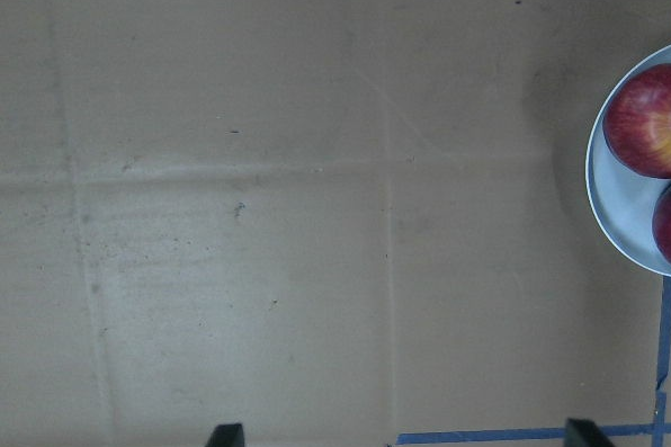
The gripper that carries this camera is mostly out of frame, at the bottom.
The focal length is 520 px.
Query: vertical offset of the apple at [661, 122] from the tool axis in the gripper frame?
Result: up 12.3 cm
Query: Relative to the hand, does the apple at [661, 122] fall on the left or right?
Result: right
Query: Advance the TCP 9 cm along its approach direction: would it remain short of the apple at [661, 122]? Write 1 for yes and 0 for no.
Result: 1
